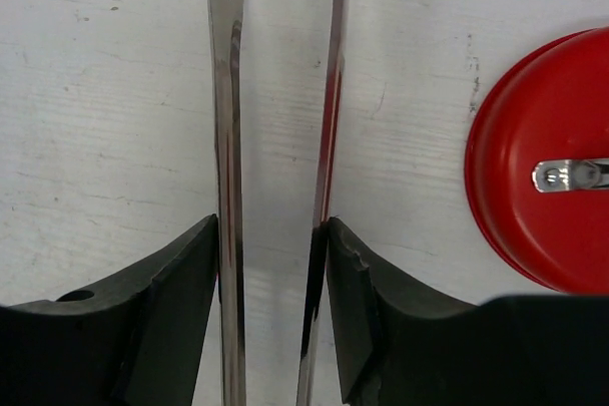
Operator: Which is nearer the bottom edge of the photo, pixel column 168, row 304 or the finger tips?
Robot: pixel column 168, row 304
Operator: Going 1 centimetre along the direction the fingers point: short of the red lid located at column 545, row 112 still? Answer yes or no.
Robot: yes
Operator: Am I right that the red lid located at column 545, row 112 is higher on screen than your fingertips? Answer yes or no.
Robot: yes
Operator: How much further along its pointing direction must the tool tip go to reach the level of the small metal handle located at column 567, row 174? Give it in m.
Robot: 0.010 metres
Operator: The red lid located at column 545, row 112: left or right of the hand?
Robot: right
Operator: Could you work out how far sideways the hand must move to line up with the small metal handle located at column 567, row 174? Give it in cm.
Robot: right 10.7 centimetres
